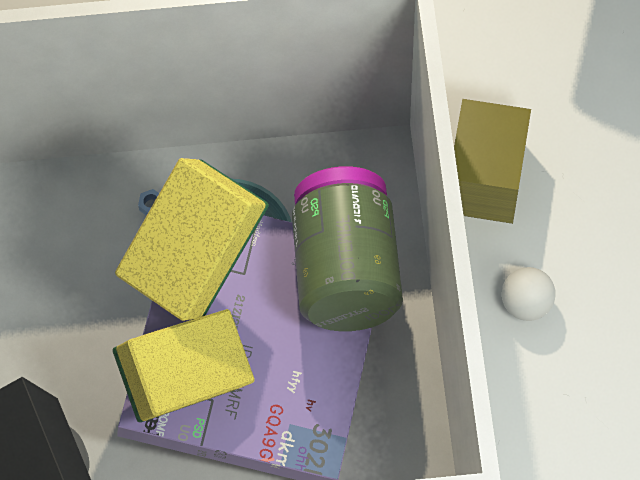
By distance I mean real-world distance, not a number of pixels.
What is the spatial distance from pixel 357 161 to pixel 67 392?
0.308 m

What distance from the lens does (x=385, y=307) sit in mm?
1411

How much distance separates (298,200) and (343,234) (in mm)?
64

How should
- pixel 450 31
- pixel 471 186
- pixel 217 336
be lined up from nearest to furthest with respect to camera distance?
pixel 217 336, pixel 471 186, pixel 450 31

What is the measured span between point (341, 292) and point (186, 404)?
14.0cm

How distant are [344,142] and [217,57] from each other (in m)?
0.169

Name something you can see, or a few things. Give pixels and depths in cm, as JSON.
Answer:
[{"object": "jar", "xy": [345, 250], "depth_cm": 139.3}, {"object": "ball", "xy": [528, 294], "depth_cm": 147.7}]

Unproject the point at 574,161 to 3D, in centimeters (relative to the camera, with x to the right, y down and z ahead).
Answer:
(21.3, -6.6, 157.1)

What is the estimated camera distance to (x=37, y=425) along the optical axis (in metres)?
1.376

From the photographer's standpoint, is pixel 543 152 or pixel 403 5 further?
pixel 543 152

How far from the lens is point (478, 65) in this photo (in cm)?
161.2

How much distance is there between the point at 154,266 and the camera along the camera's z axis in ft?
4.546

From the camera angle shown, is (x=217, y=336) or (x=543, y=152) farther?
(x=543, y=152)

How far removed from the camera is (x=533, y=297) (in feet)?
4.845

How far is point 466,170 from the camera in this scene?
59.03 inches

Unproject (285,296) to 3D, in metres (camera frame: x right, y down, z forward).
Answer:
(-0.027, 0.044, 1.466)

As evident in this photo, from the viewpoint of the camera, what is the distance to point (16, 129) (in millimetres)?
1530

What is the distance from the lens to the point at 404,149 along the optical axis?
62.05 inches
